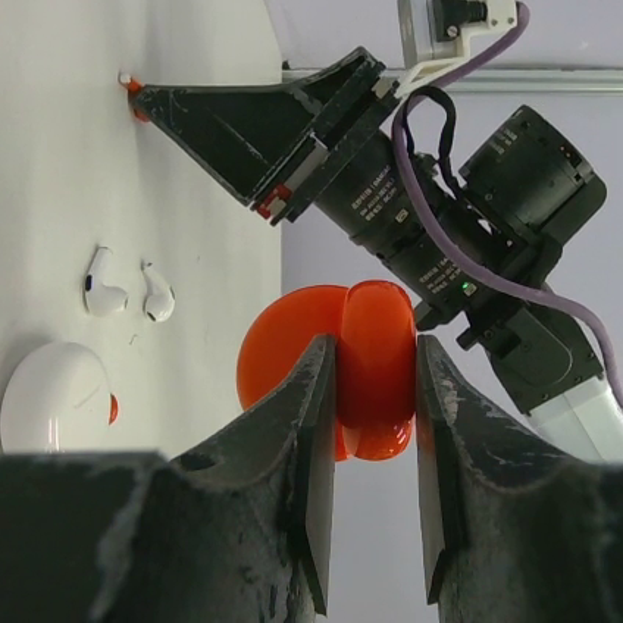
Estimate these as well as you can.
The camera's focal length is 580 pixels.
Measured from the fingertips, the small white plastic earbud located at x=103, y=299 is 15 cm away.
